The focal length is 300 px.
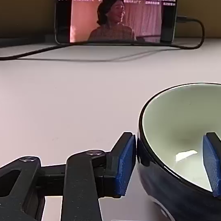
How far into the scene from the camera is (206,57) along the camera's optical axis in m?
0.394

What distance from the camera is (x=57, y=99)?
280 millimetres

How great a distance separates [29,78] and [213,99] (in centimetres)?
19.0

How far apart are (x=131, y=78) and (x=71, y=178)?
24.6 cm

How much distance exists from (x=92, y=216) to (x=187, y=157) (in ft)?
0.440

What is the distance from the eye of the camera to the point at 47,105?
26.9cm

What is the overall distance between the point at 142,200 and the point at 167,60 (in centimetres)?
22.8

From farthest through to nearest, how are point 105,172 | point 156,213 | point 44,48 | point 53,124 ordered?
point 44,48 > point 53,124 > point 156,213 > point 105,172

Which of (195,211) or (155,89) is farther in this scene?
(155,89)

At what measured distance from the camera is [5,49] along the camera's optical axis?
35.7 cm

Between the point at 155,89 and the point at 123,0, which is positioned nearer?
the point at 155,89

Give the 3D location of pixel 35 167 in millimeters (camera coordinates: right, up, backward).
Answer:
(-24, -19, -94)

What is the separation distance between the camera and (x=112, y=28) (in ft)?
1.274

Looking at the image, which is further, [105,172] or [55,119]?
[55,119]

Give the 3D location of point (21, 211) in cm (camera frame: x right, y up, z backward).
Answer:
(-2.3, -2.6, -7.3)

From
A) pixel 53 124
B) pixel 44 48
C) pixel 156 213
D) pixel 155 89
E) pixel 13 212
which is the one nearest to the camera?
pixel 13 212

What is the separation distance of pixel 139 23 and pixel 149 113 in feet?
0.828

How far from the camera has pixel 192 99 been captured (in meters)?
0.192

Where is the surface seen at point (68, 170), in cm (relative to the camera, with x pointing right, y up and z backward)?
(-1.3, -1.9, -9.3)

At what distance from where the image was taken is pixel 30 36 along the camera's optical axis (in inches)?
15.13

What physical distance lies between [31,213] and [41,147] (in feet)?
0.471

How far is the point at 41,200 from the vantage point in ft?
0.311

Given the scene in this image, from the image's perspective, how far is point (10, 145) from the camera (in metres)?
0.222
